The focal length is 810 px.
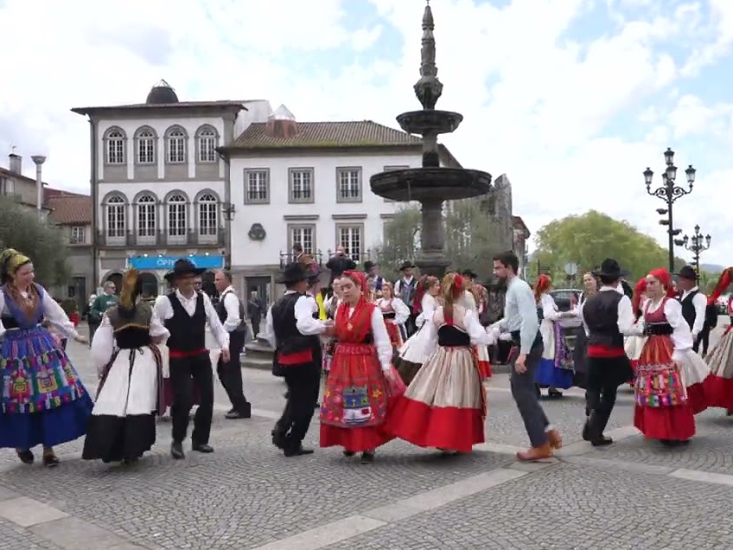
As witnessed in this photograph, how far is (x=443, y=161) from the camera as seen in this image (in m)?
53.0

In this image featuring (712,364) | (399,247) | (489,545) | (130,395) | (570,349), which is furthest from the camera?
(399,247)

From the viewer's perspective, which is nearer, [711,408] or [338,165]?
[711,408]

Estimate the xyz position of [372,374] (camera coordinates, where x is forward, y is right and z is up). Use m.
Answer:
(7.08, 0.05, -0.86)

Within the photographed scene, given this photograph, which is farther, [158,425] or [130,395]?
[158,425]

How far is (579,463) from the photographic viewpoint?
22.7 ft

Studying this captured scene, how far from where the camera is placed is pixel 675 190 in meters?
24.7

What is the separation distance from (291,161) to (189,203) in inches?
273

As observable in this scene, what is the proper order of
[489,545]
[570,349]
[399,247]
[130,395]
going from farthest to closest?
[399,247] > [570,349] > [130,395] > [489,545]

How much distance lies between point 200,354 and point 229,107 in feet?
145

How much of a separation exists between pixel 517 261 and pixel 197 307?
3.01 meters

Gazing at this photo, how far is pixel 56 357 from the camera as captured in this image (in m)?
7.26

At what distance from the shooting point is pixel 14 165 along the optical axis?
6426 cm

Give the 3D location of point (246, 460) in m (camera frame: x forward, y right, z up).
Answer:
(7.49, -1.08, -1.69)

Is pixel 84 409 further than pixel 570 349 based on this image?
No

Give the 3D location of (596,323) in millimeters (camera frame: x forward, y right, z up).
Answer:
(7651, 2221, -472)

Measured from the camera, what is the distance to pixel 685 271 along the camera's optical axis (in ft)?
32.6

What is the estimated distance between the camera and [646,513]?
5.31m

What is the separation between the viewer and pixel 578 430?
8.57 m

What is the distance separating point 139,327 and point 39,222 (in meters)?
41.3

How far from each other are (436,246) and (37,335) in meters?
8.47

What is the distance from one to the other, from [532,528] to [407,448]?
293cm

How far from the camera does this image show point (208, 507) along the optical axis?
5882 mm
